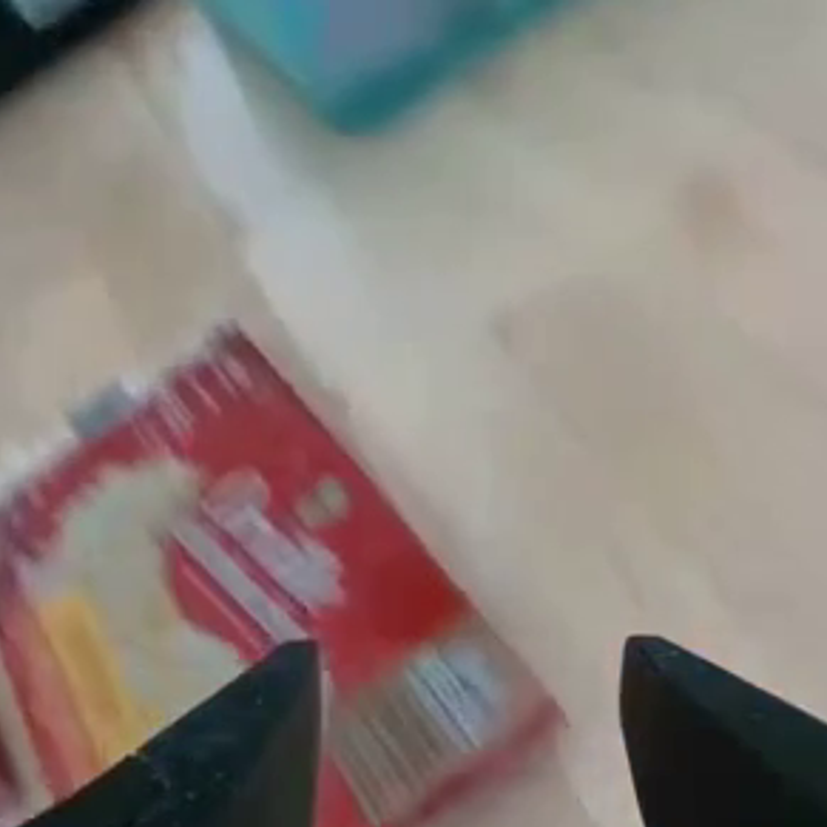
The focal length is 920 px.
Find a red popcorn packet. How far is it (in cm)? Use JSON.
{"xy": [200, 541], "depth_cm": 23.8}
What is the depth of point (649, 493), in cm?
20.9
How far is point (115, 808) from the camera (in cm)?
6.5
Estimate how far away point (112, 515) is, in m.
0.26
